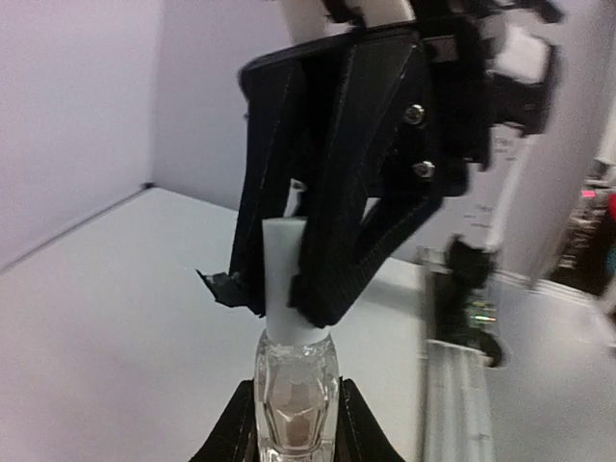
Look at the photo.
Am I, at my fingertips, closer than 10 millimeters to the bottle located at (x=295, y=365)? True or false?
False
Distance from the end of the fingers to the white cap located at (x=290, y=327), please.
Approximately 31 millimeters
